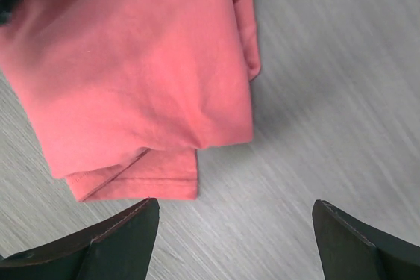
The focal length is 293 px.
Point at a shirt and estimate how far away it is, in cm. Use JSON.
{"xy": [135, 89], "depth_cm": 23.0}
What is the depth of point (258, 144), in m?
0.28
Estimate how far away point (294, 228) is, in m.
0.30
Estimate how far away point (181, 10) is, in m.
0.22
